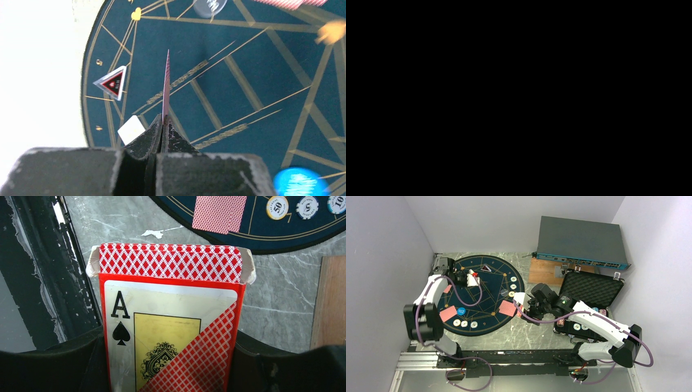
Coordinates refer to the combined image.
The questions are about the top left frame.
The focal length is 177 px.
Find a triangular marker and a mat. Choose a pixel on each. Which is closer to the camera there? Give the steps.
Triangular marker: at (112, 82), depth ≈ 33.6 cm
Mat: at (252, 94), depth ≈ 23.9 cm
Comparison: 23.9 < 33.6
Closer to the camera: mat
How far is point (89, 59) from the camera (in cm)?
40.6
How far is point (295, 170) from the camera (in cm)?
22.0
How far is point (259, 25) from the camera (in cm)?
22.9
